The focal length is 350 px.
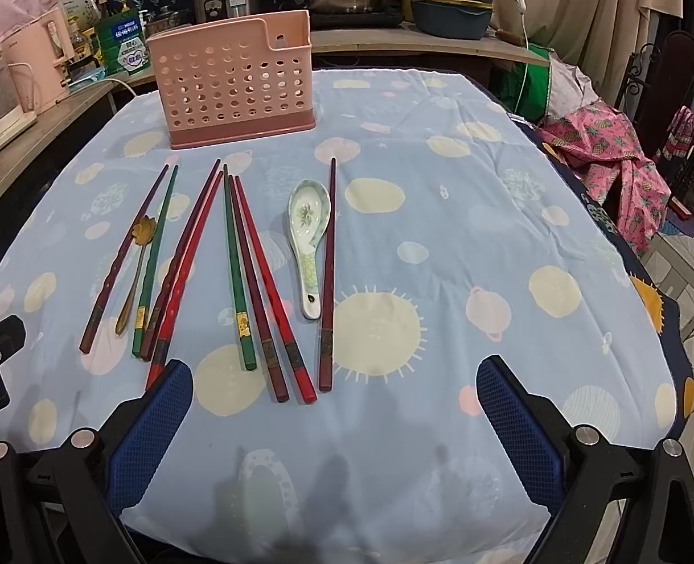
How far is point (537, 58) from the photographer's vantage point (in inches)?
26.13

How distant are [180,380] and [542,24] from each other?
149.8 centimetres

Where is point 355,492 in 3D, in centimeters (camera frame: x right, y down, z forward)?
(0.5, 10.9, 15.9)

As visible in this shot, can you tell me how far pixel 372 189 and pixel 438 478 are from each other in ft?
0.792

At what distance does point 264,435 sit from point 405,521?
0.292ft

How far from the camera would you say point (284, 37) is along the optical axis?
35.4cm

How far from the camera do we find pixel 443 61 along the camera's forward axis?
2.399 ft

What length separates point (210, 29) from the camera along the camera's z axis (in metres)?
0.279

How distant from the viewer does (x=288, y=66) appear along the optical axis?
338mm

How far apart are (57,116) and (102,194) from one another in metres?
0.389

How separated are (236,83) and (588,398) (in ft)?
1.433

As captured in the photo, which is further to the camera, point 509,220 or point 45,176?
point 45,176

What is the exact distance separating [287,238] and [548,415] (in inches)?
9.12

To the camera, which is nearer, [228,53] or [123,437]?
[123,437]

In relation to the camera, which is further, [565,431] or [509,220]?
[509,220]

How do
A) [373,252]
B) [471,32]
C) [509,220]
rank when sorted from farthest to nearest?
[471,32]
[509,220]
[373,252]

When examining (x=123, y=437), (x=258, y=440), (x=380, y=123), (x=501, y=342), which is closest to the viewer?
(x=123, y=437)

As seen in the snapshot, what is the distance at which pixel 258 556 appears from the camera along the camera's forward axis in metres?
0.134

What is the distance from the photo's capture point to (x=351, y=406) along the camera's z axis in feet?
0.624

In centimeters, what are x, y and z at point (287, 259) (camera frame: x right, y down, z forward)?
(-4.4, -1.6, 26.1)

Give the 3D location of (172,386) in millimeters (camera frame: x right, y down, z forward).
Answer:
(-52, 32, 93)

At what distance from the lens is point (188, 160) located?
361 mm

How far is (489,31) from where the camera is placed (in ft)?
2.667
